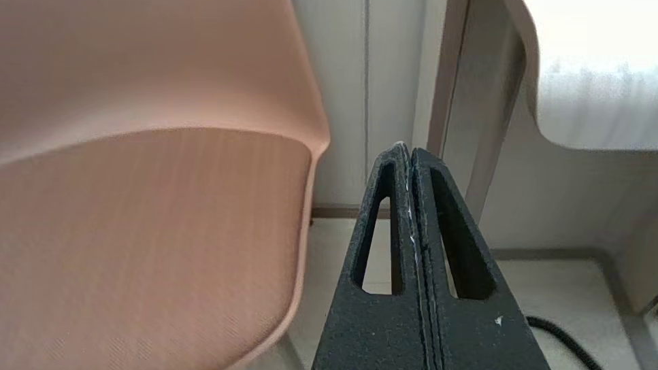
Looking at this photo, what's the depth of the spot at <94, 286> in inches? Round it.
About 20 inches.
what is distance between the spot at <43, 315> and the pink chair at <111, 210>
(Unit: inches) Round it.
About 5 inches.
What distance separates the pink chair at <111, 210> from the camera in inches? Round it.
About 22 inches.
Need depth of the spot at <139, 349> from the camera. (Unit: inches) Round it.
About 18 inches.
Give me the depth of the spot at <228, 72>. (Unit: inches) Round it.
About 25 inches.
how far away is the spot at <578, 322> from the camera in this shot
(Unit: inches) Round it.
About 37 inches.
